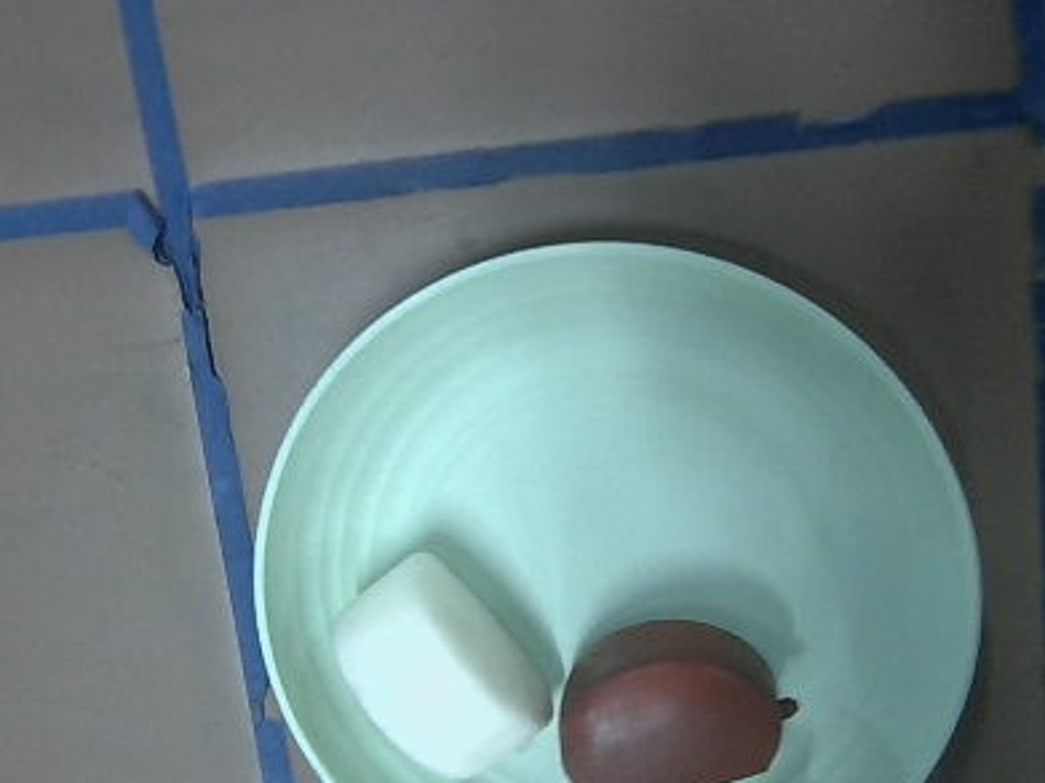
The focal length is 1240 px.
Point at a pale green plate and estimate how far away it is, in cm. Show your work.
Location: (626, 431)
Opposite edges: (257, 585), (979, 585)
Apparent size = 979 - 257 = 722 px
Real size: about 19.9 cm
Depth = focal length * real size / apparent size = 1240 * 19.9 / 722 = 34.2 cm
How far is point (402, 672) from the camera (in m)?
0.351
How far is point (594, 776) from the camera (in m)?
0.339
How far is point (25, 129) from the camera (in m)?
0.353
